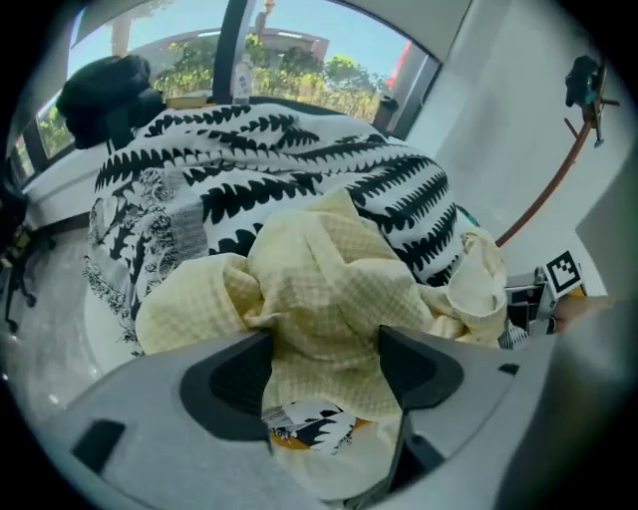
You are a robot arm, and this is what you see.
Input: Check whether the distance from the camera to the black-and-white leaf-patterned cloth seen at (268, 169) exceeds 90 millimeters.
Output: yes
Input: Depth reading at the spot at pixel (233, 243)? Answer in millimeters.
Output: 124 millimeters
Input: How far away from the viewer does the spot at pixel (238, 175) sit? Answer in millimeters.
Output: 154 millimeters
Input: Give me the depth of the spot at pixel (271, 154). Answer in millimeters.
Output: 208 millimeters
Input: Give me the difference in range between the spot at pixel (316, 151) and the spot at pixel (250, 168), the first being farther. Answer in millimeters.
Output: 47 millimeters
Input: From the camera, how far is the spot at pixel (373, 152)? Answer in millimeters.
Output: 246 millimeters
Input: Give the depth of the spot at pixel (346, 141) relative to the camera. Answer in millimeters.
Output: 293 millimeters
